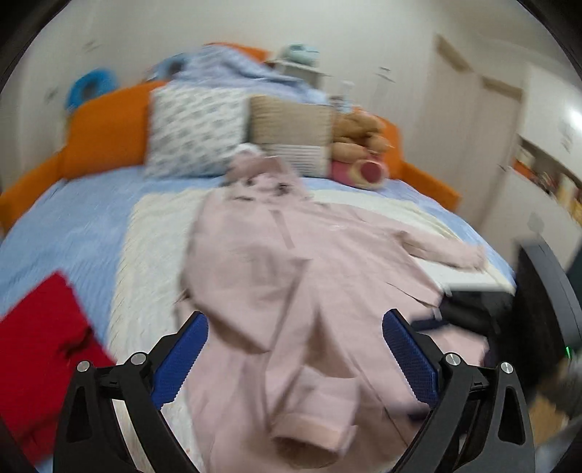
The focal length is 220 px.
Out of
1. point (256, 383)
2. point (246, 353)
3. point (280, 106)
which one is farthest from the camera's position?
point (280, 106)

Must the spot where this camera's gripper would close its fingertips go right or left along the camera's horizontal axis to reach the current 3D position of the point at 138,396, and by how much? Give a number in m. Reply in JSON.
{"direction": "left", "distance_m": 0.047}

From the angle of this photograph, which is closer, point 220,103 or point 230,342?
point 230,342

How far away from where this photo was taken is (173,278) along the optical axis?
1.245 ft

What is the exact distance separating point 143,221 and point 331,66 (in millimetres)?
1388

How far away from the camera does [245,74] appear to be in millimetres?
821

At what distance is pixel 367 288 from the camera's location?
42.2 cm

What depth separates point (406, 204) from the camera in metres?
0.946

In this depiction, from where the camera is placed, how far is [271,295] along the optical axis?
1.102 ft

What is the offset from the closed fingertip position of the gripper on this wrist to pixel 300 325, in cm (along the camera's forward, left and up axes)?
(16.5, -1.0, -6.8)

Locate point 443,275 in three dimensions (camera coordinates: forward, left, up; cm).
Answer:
(52.4, -42.2, -7.0)

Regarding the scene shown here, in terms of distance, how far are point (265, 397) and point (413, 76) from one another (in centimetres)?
218.5

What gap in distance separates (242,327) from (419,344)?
274mm

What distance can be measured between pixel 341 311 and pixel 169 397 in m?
0.328

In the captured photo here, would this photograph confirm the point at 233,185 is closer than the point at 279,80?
Yes

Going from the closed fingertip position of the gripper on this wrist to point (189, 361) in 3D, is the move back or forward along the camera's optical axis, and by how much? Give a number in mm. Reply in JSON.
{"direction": "back", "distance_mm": 45}

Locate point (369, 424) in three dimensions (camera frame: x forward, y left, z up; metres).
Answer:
(0.207, -0.097, -0.220)

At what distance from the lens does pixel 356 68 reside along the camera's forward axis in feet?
3.593

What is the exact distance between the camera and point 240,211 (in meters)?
0.540

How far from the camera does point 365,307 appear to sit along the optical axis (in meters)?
0.378

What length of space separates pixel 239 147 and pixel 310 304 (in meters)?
0.691

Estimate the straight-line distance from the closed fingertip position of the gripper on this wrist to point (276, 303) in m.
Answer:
0.201

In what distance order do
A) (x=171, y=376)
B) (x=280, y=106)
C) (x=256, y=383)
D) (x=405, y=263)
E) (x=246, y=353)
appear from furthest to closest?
(x=280, y=106), (x=405, y=263), (x=246, y=353), (x=256, y=383), (x=171, y=376)

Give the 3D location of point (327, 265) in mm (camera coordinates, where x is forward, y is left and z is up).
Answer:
(452, -70, -31)

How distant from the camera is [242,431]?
0.188m

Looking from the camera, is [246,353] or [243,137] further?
[243,137]

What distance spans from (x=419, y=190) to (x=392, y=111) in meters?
0.746
